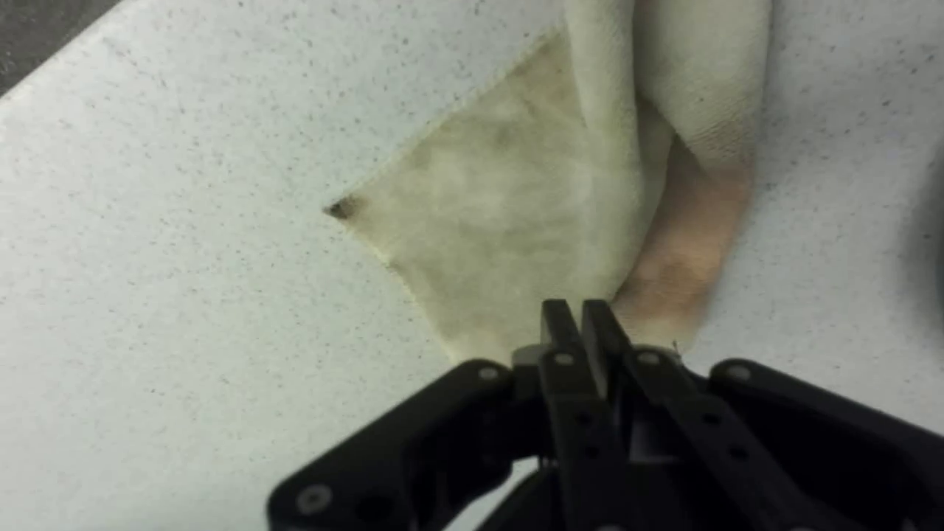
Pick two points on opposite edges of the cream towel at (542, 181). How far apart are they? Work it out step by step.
True size ≈ 17.4 cm
Edges: (366, 181), (752, 181)
Size in the image = 752 − 366 = 386 px
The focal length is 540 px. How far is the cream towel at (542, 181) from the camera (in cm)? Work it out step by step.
Depth = focal length × true size ÷ size in the image = 540 × 17.4 ÷ 386 = 24.3 cm
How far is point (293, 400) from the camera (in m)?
0.339
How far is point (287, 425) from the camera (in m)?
0.354
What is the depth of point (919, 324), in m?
0.293
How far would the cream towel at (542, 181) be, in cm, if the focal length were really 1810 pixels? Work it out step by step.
Depth = focal length × true size ÷ size in the image = 1810 × 17.4 ÷ 386 = 81.6 cm
